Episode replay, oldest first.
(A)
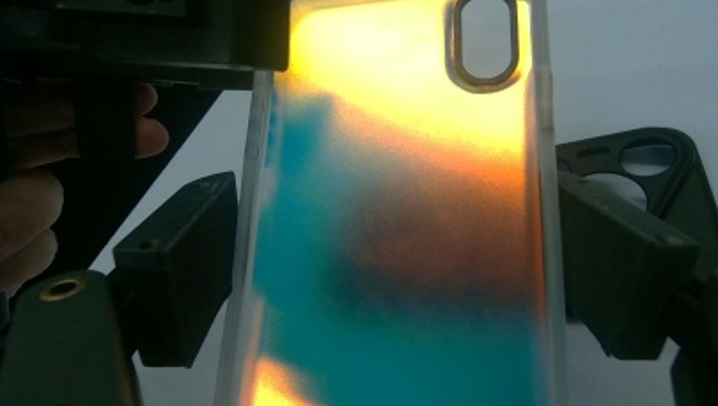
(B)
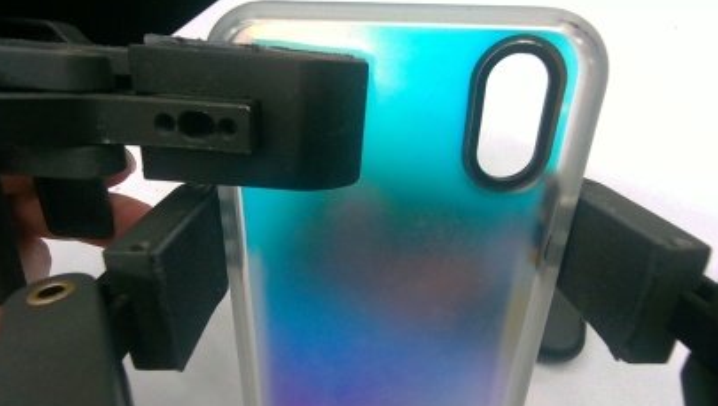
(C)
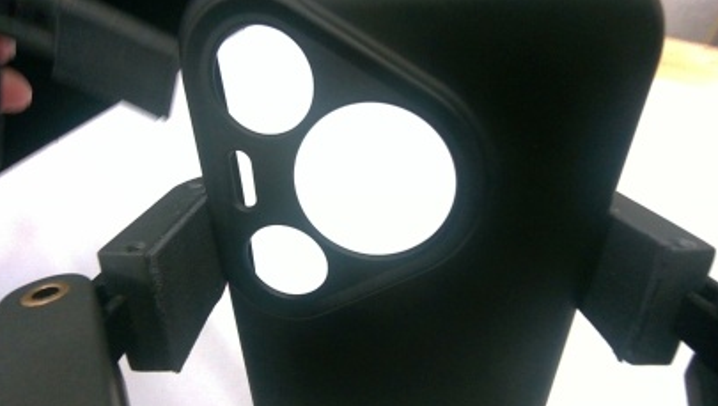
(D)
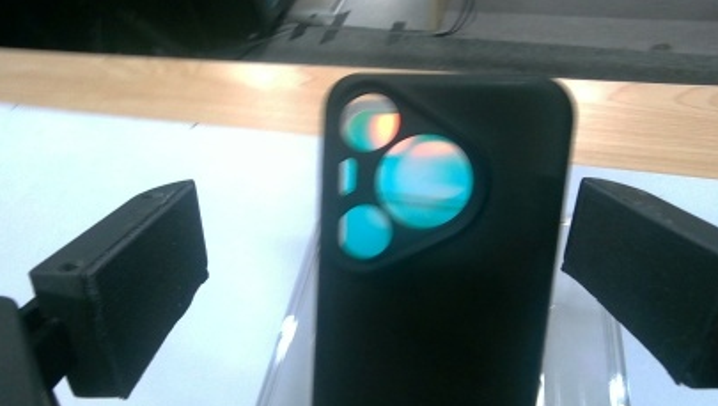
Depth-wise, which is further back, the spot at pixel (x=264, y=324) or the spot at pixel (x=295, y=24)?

spot at pixel (x=295, y=24)

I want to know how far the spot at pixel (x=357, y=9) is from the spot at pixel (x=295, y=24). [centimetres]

28.4

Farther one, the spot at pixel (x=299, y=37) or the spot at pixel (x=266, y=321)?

spot at pixel (x=299, y=37)

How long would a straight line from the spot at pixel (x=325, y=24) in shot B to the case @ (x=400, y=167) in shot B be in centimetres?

3.1

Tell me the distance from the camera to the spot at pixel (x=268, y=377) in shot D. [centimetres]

18.8

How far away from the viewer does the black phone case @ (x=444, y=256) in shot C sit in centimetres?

7.7

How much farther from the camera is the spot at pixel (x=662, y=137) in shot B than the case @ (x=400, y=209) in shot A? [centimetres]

13.6

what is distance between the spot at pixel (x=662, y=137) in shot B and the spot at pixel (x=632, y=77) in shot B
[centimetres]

5.3

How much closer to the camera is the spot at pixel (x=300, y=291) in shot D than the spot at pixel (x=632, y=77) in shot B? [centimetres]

3.5

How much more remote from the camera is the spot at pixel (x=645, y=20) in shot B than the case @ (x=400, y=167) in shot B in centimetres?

19.1

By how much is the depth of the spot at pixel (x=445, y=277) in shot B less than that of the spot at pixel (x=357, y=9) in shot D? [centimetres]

161.5

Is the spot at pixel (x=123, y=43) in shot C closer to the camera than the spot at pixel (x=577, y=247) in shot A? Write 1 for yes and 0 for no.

0

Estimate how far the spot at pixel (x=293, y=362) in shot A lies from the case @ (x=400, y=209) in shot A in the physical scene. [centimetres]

3.7

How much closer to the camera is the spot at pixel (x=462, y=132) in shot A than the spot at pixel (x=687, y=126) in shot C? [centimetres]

19.9

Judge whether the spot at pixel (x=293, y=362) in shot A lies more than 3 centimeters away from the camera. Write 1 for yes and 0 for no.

1

